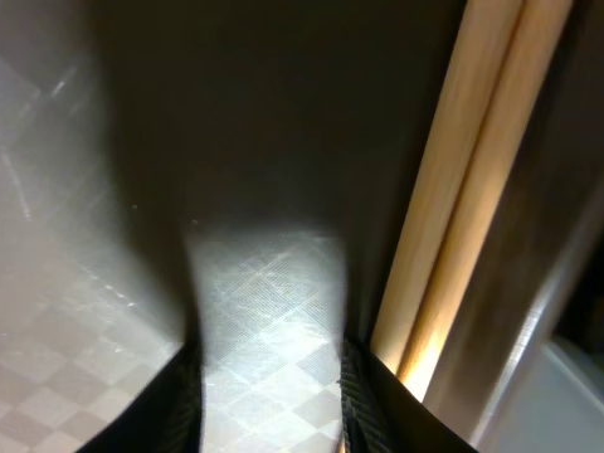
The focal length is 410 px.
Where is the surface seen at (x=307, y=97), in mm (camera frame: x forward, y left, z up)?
(67, -1, 21)

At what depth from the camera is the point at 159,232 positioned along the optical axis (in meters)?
0.077

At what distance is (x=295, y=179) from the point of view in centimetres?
7.4

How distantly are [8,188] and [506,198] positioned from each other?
3.59 inches

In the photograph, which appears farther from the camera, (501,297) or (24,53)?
(501,297)

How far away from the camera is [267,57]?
0.208 ft

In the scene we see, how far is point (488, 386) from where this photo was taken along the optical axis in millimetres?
97

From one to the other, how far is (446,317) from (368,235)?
0.027 metres

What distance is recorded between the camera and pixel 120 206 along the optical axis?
0.241 feet

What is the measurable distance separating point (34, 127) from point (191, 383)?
50mm

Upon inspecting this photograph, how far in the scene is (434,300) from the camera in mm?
89

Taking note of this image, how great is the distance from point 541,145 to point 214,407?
9.3 cm

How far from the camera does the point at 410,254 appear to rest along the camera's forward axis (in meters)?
0.082

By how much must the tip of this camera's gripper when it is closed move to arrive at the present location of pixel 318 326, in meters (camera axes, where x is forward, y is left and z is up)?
(-0.003, -0.010, 0.012)

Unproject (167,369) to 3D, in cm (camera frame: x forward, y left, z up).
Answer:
(7.1, 2.4, -2.5)

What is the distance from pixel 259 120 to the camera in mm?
68

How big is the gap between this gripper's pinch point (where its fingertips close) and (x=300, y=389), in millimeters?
11

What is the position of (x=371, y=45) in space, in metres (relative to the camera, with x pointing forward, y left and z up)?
(0.064, -0.011, 0.028)

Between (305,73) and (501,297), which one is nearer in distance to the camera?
(305,73)

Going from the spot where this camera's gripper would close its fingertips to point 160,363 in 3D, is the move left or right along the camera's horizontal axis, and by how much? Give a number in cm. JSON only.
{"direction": "left", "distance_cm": 2.7}

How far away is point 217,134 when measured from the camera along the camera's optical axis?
2.70 inches

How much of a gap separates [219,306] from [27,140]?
48 mm

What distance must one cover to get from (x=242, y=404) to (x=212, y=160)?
65 mm
